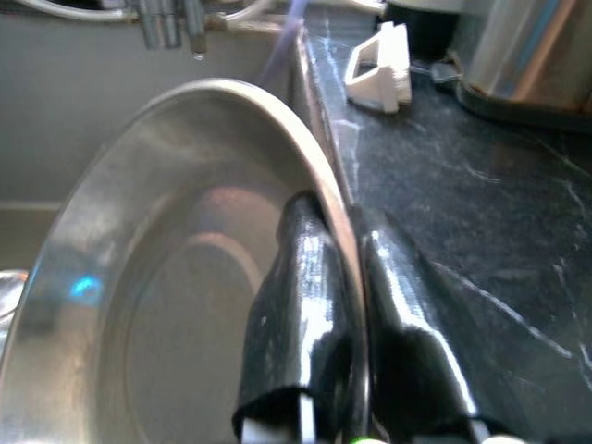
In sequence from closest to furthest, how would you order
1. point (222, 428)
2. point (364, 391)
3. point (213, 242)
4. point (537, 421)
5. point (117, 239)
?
point (364, 391)
point (537, 421)
point (222, 428)
point (213, 242)
point (117, 239)

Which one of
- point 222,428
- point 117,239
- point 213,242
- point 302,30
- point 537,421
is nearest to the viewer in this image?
point 537,421

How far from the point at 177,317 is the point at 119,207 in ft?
0.22

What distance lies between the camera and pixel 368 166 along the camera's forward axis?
0.570 ft

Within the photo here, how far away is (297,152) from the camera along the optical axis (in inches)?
3.51

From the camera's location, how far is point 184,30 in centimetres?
22.9

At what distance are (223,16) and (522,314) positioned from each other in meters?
0.24

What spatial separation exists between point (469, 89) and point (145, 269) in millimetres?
216

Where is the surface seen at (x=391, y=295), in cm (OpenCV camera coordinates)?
(1.6, 1.3, 6.1)

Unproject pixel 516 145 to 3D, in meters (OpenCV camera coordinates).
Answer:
(0.120, -0.038, 0.203)

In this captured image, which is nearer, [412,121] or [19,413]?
[19,413]

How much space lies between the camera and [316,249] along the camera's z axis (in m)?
0.07

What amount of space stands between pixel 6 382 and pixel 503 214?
230mm

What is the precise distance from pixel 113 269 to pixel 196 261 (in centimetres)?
5.7

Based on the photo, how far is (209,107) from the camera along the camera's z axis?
141 mm

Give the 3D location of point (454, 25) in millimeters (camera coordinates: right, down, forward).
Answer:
(117, -142, 276)

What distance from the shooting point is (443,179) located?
17.4 centimetres

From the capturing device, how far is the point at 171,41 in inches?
9.01

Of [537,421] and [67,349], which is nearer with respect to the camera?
[537,421]

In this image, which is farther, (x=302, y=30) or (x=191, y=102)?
(x=302, y=30)

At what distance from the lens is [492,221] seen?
0.504 feet

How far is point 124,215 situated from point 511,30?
231 millimetres

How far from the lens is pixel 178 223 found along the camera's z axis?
0.18m
